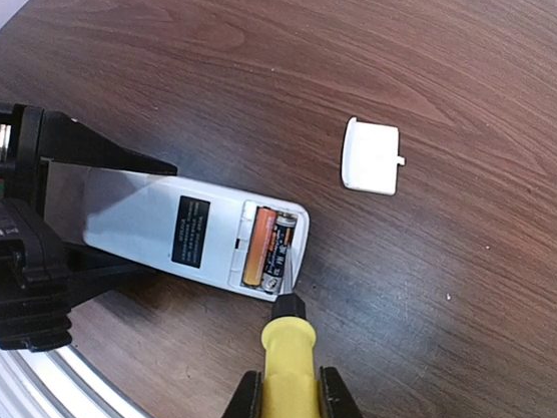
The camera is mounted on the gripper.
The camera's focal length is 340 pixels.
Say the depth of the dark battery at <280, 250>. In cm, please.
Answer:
Somewhere near 17.7 cm.
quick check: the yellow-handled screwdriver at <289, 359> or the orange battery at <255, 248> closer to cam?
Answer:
That's the yellow-handled screwdriver.
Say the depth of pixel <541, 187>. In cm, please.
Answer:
I'd estimate 19.3 cm.
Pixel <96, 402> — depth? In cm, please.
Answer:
Pixel <96, 402> sits about 17.5 cm away.
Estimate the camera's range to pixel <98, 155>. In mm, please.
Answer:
Looks like 142 mm.
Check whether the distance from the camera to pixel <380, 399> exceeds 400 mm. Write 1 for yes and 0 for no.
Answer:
0
